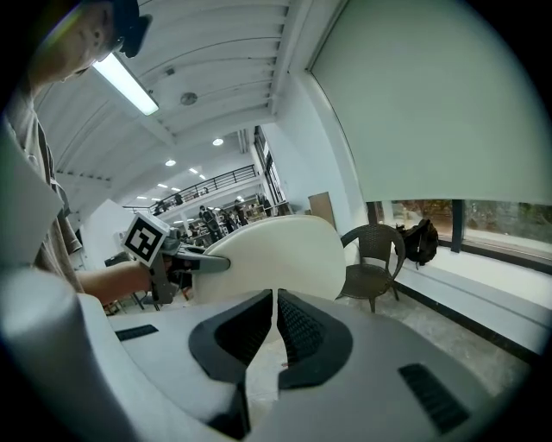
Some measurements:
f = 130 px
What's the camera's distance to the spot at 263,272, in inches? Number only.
10.2
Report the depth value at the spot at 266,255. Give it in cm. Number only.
25.9
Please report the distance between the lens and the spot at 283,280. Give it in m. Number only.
0.266
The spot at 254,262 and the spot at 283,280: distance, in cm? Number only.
7.3
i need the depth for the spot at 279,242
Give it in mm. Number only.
261
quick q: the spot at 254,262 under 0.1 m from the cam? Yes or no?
no
